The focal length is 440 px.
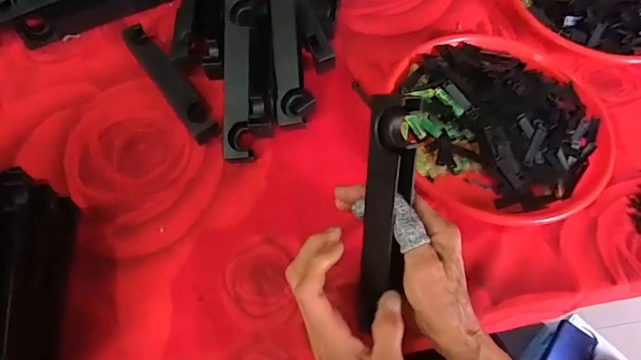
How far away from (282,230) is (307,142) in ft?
0.353

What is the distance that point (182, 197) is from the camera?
0.477 metres

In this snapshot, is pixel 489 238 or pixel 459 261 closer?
pixel 459 261

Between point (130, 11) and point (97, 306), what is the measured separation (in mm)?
417

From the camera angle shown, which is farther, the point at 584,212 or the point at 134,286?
the point at 584,212

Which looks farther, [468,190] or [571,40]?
[571,40]

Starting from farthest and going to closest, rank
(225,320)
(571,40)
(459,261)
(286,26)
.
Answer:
1. (571,40)
2. (286,26)
3. (225,320)
4. (459,261)

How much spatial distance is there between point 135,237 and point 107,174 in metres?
0.089

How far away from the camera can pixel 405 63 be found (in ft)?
1.711

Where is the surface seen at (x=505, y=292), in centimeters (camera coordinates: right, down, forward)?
(18.5, 11.3, 43.6)

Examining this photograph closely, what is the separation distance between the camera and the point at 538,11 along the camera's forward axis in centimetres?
59.9

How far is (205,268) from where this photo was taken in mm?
434

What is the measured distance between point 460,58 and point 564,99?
125 millimetres

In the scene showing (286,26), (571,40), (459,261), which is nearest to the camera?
(459,261)

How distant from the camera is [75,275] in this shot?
1.384ft

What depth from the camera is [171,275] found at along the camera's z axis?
432 mm

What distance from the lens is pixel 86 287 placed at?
41.9cm

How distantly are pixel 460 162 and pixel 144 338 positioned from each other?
14.55 inches

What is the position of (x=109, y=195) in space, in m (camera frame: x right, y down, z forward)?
(-0.230, 0.016, 0.475)

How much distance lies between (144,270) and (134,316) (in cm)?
4.5

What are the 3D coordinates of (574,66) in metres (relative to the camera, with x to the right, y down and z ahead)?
(0.330, -0.148, 0.568)

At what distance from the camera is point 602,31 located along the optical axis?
22.23 inches

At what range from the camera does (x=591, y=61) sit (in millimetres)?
567
